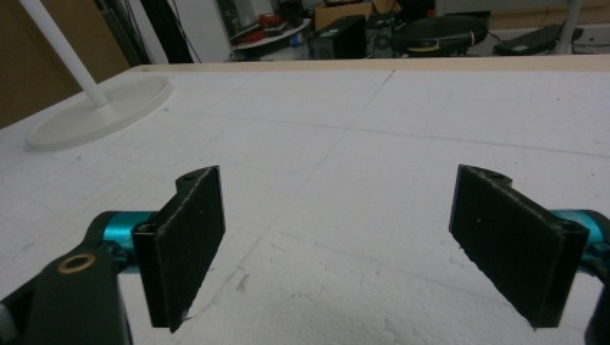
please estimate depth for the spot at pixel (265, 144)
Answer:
Close to 29.5 cm.
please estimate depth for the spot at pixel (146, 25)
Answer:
Close to 144.0 cm.
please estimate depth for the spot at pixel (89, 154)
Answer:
Close to 36.4 cm.
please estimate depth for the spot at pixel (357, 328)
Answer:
Close to 14.3 cm.
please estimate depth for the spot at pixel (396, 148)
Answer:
Close to 24.8 cm.
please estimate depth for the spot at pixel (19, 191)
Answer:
Close to 32.6 cm.
